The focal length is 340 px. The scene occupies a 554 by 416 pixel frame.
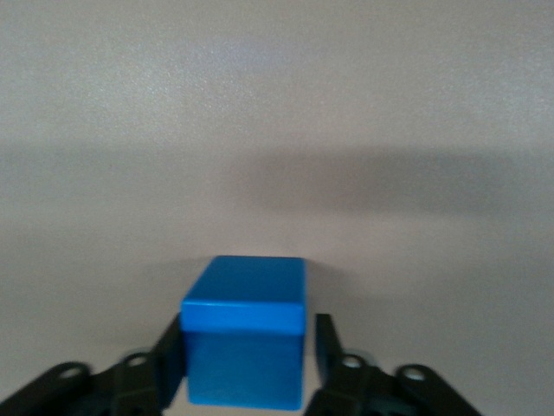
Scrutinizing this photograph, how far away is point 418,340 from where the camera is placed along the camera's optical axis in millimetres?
172

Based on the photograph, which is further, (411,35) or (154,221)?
(154,221)

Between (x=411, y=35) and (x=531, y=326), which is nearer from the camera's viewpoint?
(x=411, y=35)

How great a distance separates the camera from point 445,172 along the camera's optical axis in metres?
0.152

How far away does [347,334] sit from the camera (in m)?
0.174

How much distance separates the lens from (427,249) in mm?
161

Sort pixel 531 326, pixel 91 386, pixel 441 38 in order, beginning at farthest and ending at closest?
pixel 531 326, pixel 441 38, pixel 91 386

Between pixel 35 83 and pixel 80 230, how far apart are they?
0.073 meters

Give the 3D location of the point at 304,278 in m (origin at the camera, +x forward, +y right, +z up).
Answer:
(0.147, 0.011, -0.030)

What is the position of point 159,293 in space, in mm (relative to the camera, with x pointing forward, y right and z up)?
(176, -63, -44)

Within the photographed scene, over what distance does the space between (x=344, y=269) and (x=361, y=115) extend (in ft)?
0.241

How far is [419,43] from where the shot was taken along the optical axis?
140mm

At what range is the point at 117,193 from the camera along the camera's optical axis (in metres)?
0.165

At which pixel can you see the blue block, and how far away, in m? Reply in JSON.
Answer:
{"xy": [246, 342], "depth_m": 0.128}

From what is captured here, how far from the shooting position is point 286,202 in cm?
16.0

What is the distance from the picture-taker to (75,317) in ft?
0.603

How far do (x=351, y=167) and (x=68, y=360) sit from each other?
0.626 feet

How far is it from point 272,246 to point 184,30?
0.106 m
